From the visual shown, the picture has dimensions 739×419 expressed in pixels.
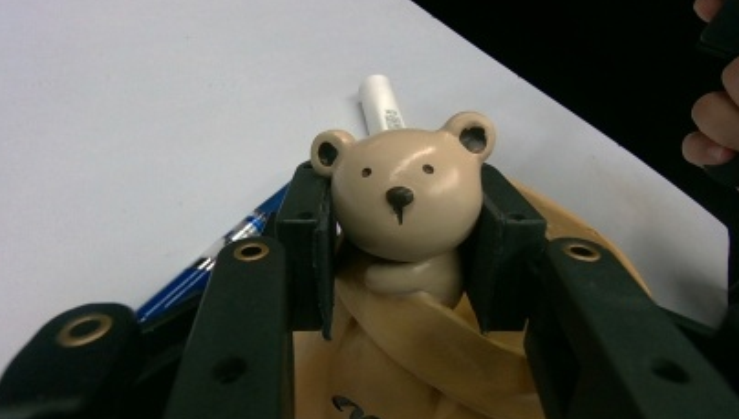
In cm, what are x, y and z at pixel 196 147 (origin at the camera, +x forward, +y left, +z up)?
(20.9, 9.2, 3.3)

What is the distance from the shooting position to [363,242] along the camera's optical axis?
0.09m

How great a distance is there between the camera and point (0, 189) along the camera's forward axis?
0.16m

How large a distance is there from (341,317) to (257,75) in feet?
0.72

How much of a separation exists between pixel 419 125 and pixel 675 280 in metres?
0.21

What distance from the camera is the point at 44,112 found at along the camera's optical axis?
18.8 centimetres

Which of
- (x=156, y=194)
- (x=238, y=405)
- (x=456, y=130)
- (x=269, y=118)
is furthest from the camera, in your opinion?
(x=269, y=118)

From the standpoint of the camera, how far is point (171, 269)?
16.1cm

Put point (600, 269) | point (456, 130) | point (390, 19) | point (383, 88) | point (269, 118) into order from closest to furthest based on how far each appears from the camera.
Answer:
1. point (600, 269)
2. point (456, 130)
3. point (269, 118)
4. point (383, 88)
5. point (390, 19)

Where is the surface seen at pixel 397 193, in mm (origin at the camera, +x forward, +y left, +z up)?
(82, -6, 3)

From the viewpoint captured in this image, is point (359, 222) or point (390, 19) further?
point (390, 19)

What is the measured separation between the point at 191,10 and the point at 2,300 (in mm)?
243

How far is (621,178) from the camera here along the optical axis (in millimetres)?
362

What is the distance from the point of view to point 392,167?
8.5 centimetres

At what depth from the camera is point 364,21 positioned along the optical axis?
39.1cm

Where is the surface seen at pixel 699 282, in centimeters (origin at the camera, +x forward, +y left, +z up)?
(29.4, -24.4, -5.4)

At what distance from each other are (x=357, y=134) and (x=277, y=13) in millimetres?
156

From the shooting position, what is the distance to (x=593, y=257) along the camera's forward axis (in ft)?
0.24

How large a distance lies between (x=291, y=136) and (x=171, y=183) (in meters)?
0.08

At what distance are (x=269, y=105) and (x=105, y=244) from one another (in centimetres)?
13.3

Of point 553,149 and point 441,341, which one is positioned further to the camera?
point 553,149

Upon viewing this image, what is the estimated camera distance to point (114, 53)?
23.2 centimetres
